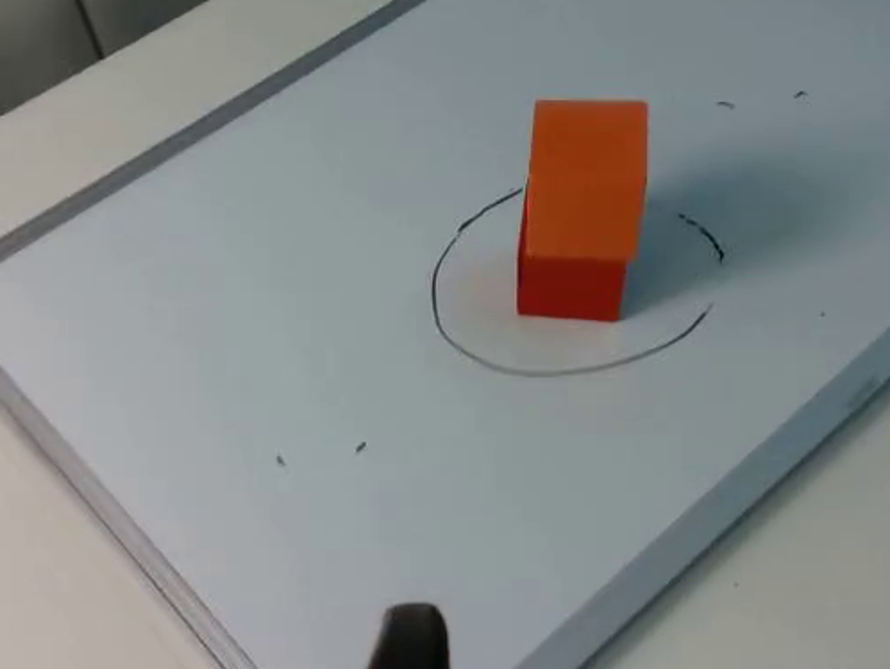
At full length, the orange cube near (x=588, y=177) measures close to 11 centimetres.
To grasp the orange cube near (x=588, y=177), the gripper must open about 5 centimetres.
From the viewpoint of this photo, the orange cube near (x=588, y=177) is 47 centimetres away.
